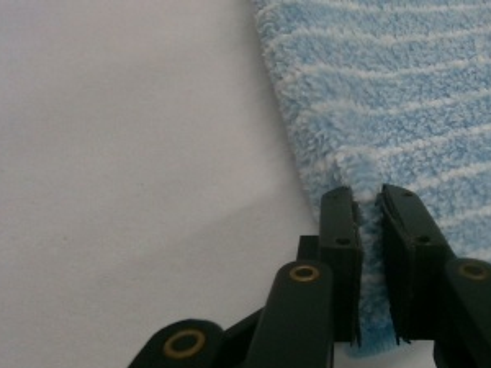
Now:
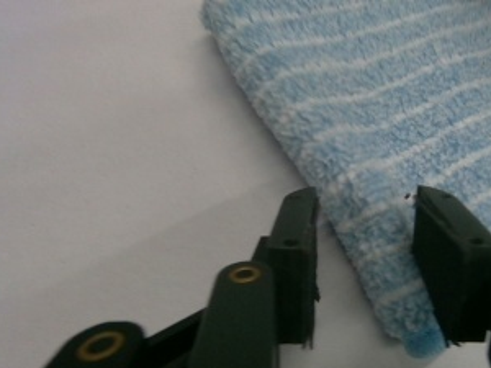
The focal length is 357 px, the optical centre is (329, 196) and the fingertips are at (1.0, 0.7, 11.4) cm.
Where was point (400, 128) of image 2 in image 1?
[409, 117]
